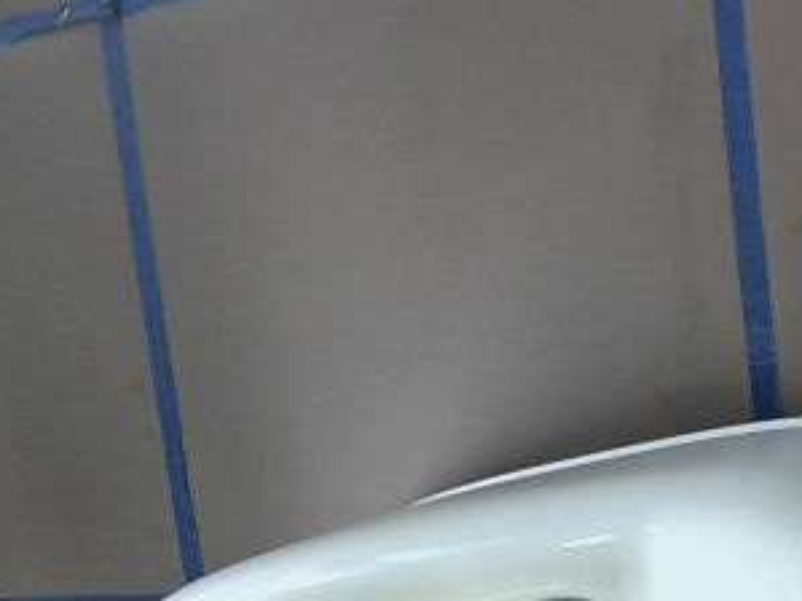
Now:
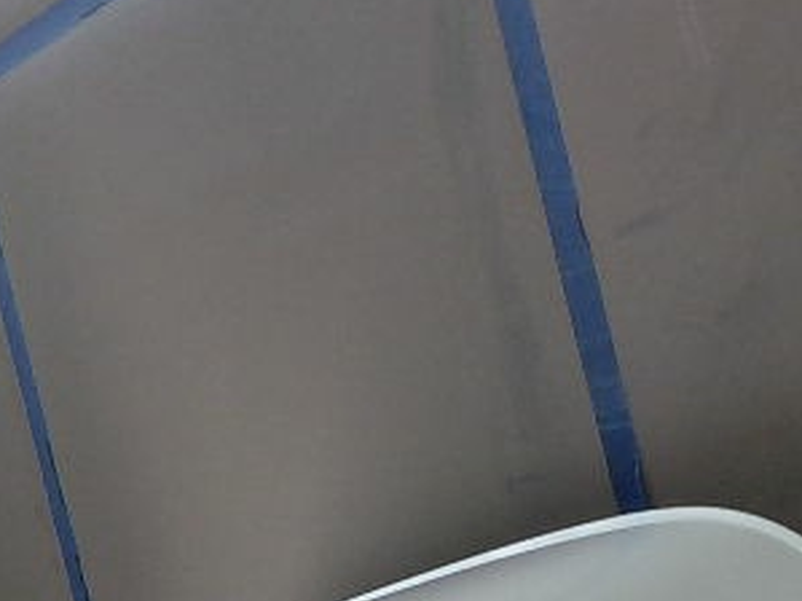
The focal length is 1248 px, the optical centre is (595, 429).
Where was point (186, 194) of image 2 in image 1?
[380, 139]
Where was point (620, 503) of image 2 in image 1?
[759, 415]
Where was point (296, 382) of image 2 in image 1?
[469, 301]
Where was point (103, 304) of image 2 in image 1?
[261, 214]
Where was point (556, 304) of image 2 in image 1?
[729, 272]
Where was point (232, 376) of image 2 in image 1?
[400, 290]
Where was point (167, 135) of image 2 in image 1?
[369, 88]
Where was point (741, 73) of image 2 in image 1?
out of view
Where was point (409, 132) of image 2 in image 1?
[620, 130]
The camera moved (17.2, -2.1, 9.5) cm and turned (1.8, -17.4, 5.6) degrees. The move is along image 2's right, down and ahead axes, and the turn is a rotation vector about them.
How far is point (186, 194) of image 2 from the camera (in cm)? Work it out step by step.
Same point in image 1: (380, 139)
Lens distortion: small
Corrected for the turn = (380, 139) rotated by (-1.8, 17.4, -5.6) degrees = (737, 186)
Parallax in x = 737 − 186 = 551 px
Pixels from centre = 737 − 595 = 142 px
Depth = (focal length × move right − pixels from centre × move ahead) ÷ parallax = (1248 × 17.2 − 142 × 9.5) ÷ 551 = (21465.6 − 1349) ÷ 551 = 20116.6 ÷ 551 = 36.5 cm
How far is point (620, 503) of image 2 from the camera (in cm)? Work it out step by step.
Same point in image 1: (759, 415)
Lens distortion: small
Corrected for the turn = (759, 415) rotated by (-1.8, 17.4, -5.6) degrees = (1173, 418)
Parallax in x = 1173 − 620 = 553 px
Pixels from centre = 1173 − 595 = 578 px
Depth = (focal length × move right − pixels from centre × move ahead) ÷ parallax = (1248 × 17.2 − 578 × 9.5) ÷ 553 = (21465.6 − 5491) ÷ 553 = 15974.6 ÷ 553 = 28.9 cm
